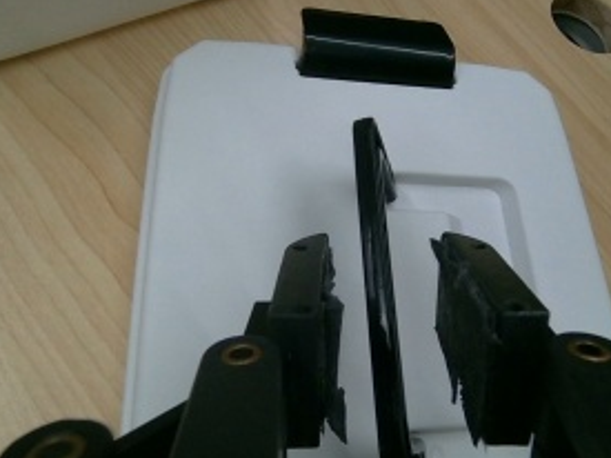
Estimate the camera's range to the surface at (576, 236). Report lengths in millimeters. 187 millimeters
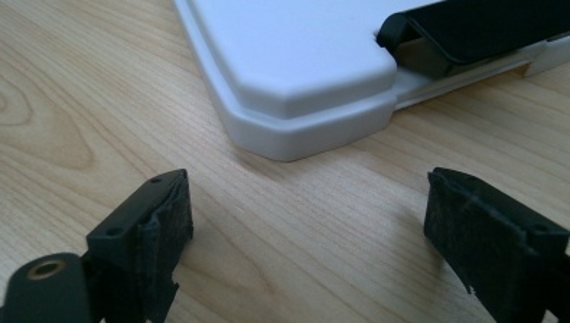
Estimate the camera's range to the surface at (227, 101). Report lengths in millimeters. 106 millimeters
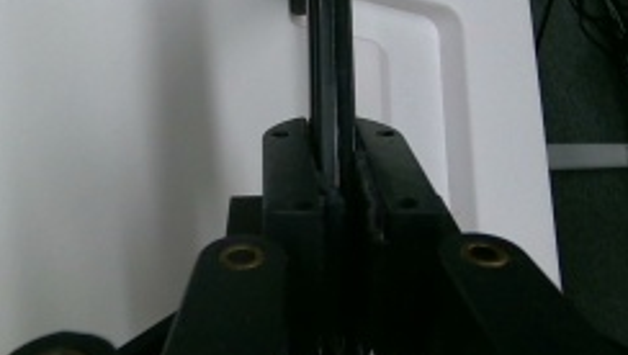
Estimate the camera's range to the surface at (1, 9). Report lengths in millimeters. 153 millimeters
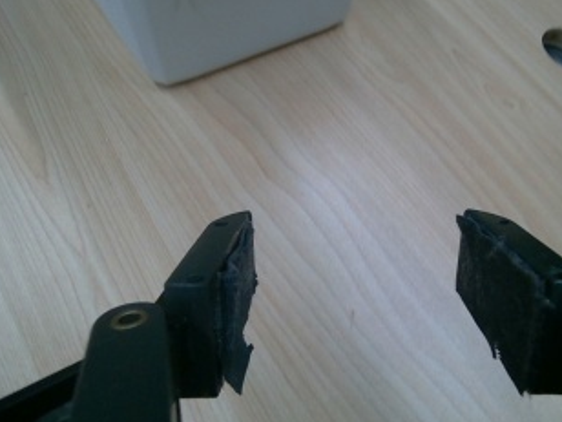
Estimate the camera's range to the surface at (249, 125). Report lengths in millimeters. 259 millimeters
